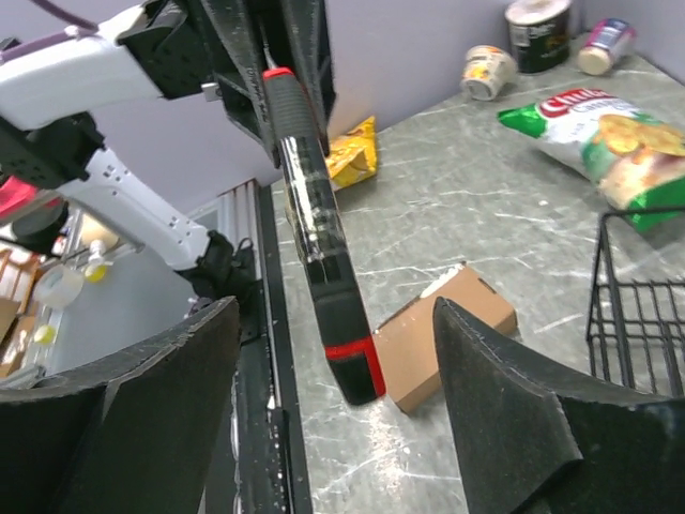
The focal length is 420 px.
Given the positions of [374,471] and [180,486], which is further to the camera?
[374,471]

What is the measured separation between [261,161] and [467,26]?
1.573ft

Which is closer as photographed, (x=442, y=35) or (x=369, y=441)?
(x=369, y=441)

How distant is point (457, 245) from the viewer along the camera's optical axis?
2.095ft

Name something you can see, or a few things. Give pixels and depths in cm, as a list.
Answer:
- green chip bag (598, 134): 52.1 cm

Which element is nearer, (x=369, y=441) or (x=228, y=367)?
(x=228, y=367)

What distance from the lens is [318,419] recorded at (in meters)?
0.57

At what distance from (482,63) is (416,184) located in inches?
9.56

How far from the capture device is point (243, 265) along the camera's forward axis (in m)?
0.77

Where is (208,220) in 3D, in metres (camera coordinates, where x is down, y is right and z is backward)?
(-0.075, -0.309, -0.912)

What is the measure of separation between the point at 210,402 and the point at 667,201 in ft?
1.82

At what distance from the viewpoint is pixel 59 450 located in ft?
0.19

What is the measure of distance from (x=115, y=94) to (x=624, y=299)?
58.9 centimetres

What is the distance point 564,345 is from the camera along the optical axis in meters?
0.50

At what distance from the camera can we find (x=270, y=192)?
899mm

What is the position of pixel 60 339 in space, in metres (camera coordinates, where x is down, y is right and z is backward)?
(0.181, -0.617, -0.885)

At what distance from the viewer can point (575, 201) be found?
601 mm

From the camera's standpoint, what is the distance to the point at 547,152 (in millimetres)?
606
